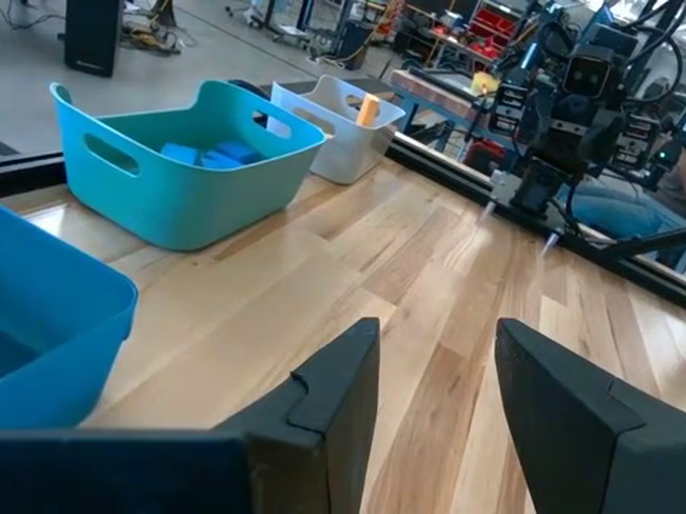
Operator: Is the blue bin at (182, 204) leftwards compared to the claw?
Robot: Yes.
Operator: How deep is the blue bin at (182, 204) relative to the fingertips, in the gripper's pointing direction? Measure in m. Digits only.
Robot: 0.208
